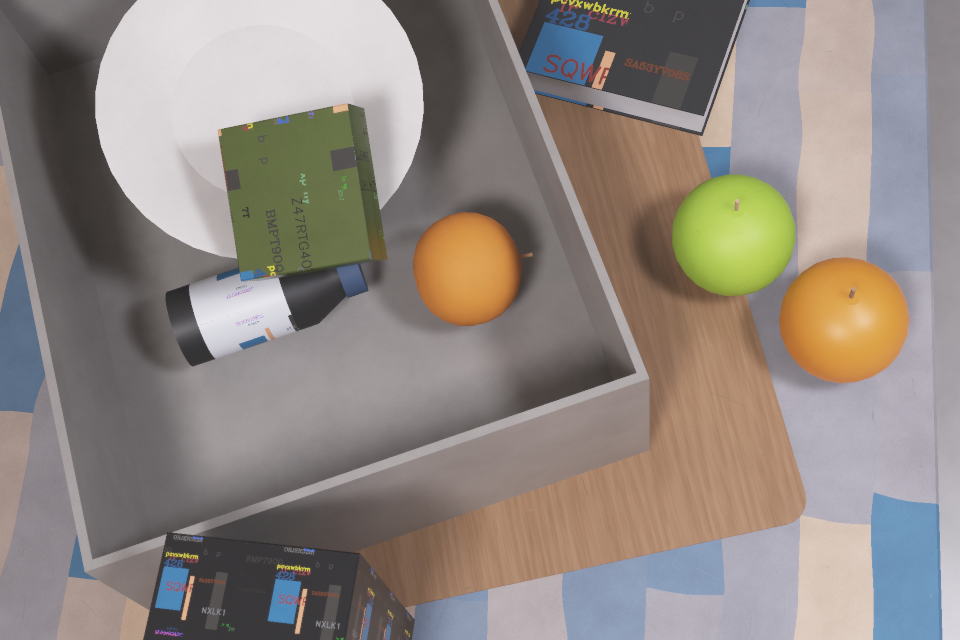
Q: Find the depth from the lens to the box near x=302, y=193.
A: The distance from the camera to the box near x=302, y=193 is 0.750 m.
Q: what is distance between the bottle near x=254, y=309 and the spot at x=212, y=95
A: The bottle near x=254, y=309 and the spot at x=212, y=95 sit about 0.129 m from each other.
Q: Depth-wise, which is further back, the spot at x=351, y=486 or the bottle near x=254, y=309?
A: Out of the spot at x=351, y=486 and the bottle near x=254, y=309, the one further from the camera is the bottle near x=254, y=309.
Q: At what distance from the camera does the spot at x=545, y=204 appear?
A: The camera is separated from the spot at x=545, y=204 by 0.873 m.
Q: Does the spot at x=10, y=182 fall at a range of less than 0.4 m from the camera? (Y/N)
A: N
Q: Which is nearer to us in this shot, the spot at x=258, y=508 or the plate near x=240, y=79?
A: Looking at the spot at x=258, y=508 and the plate near x=240, y=79, what sits nearer the lens is the spot at x=258, y=508.
